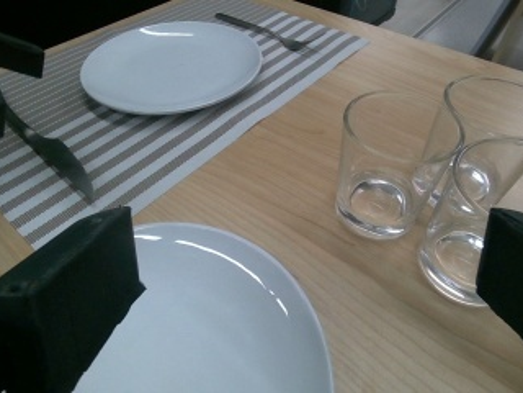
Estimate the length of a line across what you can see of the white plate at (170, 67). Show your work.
Real size ≈ 19.7 cm
Edges: (80, 80), (260, 55)
Apparent size = sqrt((260 - 80)^2 + (80 - 55)^2) = 182 px
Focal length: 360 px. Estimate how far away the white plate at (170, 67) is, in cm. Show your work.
Depth = focal length * real size / apparent size = 360 * 19.7 / 182 = 39.0 cm
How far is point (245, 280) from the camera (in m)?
0.228
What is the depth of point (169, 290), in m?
0.232
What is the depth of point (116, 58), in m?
0.422
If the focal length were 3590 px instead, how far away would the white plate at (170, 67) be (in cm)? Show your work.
Depth = focal length * real size / apparent size = 3590 * 19.7 / 182 = 388.6 cm
